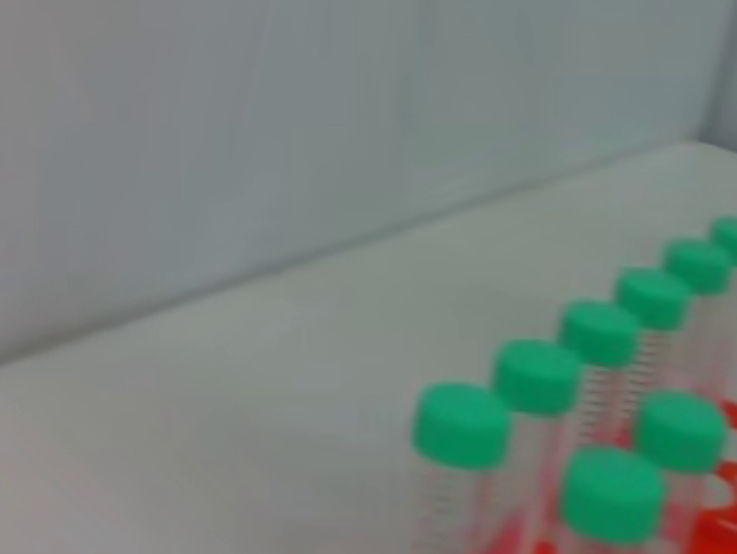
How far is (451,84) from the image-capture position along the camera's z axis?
0.709m

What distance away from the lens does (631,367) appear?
387 mm

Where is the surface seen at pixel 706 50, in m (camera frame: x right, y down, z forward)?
(0.234, -0.157, 0.943)

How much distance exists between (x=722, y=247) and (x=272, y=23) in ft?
0.765

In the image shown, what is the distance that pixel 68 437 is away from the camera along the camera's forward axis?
1.599ft

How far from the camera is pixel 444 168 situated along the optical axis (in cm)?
73.5

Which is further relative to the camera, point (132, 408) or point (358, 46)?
point (358, 46)

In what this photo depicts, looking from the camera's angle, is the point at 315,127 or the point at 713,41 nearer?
the point at 315,127

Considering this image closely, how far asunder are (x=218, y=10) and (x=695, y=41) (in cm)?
46.7

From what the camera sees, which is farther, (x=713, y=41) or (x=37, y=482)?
(x=713, y=41)

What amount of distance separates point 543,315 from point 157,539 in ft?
0.871

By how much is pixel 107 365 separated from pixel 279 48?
156mm

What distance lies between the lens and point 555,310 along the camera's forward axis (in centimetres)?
65.5

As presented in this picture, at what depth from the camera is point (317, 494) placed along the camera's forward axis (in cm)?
47.8

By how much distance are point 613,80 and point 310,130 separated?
28.9 cm

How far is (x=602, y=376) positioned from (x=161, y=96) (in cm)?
25.8

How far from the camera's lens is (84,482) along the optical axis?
0.463 metres

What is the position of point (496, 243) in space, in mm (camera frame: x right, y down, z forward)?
(68, -18, 729)

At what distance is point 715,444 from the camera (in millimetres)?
306

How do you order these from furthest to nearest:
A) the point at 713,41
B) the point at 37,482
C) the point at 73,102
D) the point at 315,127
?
1. the point at 713,41
2. the point at 315,127
3. the point at 73,102
4. the point at 37,482

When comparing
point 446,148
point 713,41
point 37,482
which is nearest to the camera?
point 37,482

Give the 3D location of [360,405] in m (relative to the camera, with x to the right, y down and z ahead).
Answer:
(-0.003, 0.051, 0.541)

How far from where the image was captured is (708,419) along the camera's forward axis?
308mm
